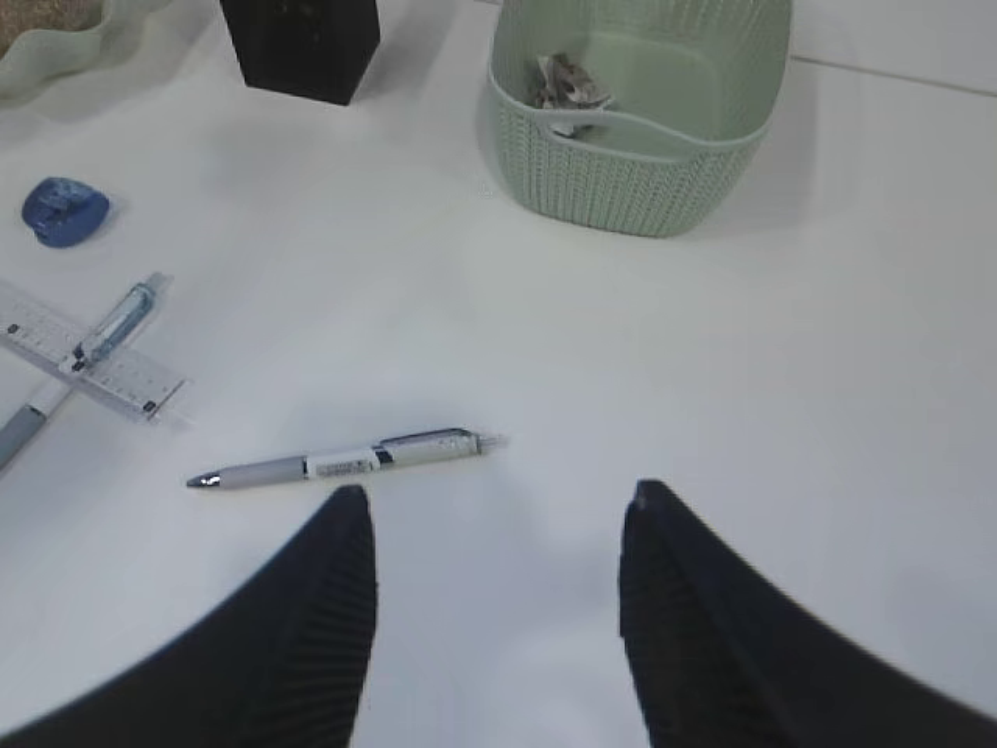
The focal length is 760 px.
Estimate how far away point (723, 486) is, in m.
0.376
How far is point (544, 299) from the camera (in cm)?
43.1
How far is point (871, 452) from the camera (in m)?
0.388
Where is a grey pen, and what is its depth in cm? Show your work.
Location: (345, 462)
Endpoints: (189, 487), (495, 436)
Span in the image = sqrt((495 - 189)**2 + (487 - 436)**2) = 310 px
Actual span ~ 14.7 cm
Depth = focal length * actual span / span in the image = 760 * 14.7 / 310 = 36.0 cm
